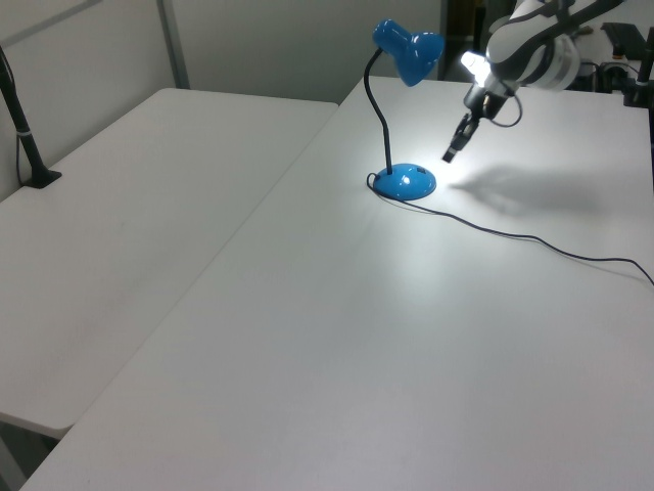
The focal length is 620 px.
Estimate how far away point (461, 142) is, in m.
1.27
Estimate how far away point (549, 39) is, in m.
1.01
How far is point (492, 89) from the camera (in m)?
1.21
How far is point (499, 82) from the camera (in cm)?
119.6
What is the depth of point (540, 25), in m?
1.01
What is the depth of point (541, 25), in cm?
101.1
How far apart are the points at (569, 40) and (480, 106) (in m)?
0.20
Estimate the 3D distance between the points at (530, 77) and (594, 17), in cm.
14.9
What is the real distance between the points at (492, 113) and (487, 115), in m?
0.009
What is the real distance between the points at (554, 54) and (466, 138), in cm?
24.0
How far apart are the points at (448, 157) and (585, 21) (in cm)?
41.8
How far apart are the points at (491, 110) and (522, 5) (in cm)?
20.0
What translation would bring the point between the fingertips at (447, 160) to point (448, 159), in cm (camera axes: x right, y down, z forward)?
-0.1, 0.0, -1.5
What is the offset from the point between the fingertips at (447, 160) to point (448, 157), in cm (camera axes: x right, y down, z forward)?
-0.1, -0.4, -1.8
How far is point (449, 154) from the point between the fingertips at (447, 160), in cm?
2.2
